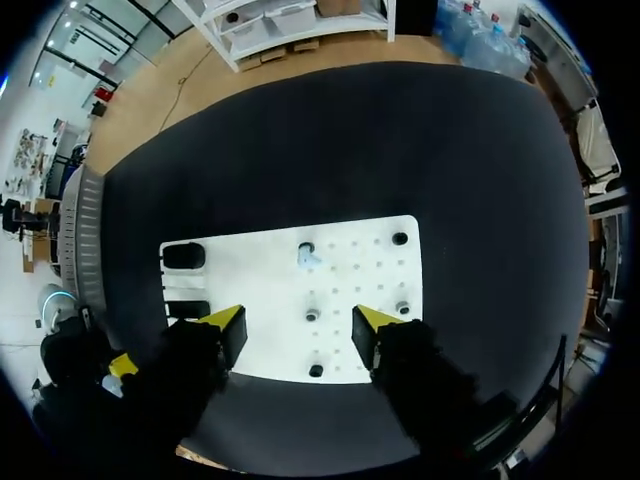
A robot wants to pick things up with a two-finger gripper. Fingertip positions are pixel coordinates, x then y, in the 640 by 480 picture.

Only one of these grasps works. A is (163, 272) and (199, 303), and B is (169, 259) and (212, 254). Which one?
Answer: B

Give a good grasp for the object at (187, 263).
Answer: [[186, 234], [190, 278]]

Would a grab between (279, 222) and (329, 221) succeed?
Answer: No

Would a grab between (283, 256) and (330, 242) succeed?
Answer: Yes

